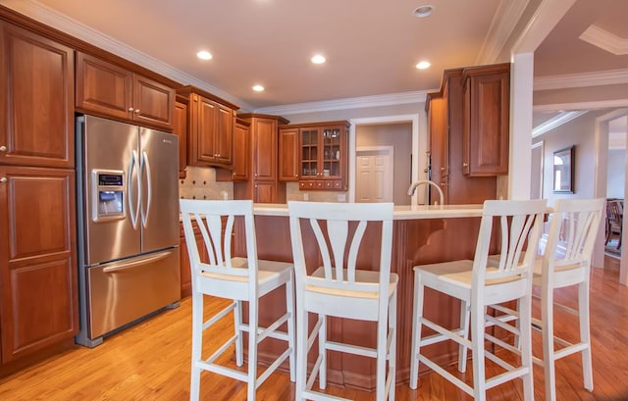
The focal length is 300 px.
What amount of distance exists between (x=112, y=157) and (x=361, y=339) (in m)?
2.23

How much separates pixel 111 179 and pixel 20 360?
1294mm

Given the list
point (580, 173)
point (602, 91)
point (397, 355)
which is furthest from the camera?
point (580, 173)

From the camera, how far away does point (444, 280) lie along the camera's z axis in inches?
59.6

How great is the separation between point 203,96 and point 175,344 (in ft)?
8.83

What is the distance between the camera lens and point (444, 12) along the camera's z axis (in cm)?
237

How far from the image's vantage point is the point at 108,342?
2279 mm

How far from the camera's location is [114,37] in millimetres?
2805

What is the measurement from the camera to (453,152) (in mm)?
2898

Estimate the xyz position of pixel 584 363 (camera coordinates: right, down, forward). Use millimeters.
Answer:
(1572, 947, 1735)

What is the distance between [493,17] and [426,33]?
0.52m

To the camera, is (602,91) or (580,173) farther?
(580,173)

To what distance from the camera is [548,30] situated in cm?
196

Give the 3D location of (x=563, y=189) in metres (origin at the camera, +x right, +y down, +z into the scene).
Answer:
(4.47, -0.19, 5.34)

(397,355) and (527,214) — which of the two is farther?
(397,355)

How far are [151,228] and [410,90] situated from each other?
3746 millimetres

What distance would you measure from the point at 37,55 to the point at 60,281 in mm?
1508

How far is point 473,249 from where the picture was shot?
194cm

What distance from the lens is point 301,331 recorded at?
1.33 meters

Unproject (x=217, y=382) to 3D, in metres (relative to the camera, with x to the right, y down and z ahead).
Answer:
(-0.58, 1.10, 1.79)

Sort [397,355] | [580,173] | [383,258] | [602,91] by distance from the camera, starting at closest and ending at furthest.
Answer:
[383,258], [397,355], [602,91], [580,173]

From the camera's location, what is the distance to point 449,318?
1.91 m

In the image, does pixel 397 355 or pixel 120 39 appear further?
pixel 120 39
